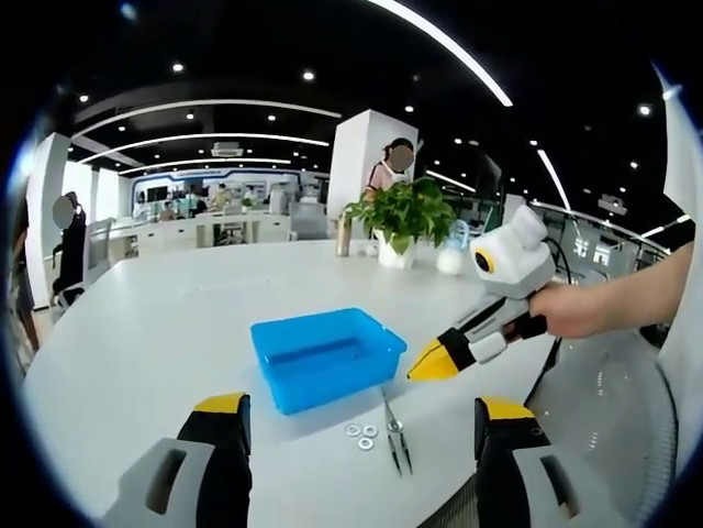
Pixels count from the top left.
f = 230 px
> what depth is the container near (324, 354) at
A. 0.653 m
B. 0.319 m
B.
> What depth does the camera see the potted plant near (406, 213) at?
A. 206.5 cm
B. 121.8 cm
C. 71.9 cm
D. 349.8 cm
C.
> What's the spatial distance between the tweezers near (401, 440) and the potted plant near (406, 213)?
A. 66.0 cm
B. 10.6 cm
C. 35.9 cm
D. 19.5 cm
A.
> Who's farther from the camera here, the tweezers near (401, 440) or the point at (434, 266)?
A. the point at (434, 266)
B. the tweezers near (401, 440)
A.
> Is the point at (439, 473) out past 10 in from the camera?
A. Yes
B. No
B.
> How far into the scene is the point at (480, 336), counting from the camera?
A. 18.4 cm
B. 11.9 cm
A.
